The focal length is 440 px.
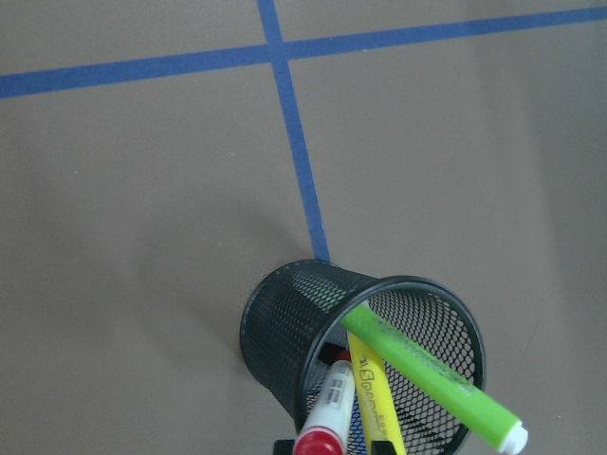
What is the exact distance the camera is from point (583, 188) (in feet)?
1.174

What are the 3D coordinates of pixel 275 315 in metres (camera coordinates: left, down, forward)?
(0.014, 0.043, 0.218)

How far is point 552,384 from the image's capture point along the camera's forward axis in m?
0.356

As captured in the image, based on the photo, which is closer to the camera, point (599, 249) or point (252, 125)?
point (252, 125)

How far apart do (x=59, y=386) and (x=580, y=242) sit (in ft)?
1.255

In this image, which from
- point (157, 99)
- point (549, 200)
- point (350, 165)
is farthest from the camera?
point (549, 200)

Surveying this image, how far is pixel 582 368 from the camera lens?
0.370m

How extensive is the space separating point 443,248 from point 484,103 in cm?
10.8

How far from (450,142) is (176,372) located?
0.746 ft

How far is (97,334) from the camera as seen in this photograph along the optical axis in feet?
0.732

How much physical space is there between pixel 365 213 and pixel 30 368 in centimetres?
20.0

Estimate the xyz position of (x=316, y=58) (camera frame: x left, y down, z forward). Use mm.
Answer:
(-8, -102, 261)

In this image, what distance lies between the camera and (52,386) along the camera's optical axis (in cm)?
21.6

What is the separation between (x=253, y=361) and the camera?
23.6 centimetres

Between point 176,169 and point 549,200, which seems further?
point 549,200

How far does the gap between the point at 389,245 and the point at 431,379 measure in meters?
0.119

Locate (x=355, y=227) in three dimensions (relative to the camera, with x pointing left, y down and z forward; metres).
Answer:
(-0.033, -0.002, 0.278)

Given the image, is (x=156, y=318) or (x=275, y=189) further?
(x=275, y=189)

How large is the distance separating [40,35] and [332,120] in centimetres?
15.6

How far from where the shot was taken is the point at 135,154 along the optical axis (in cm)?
22.6

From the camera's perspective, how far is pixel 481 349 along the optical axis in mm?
201

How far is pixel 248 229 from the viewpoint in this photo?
25.1 cm

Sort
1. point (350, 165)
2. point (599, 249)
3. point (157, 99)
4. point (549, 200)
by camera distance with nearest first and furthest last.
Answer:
1. point (157, 99)
2. point (350, 165)
3. point (549, 200)
4. point (599, 249)
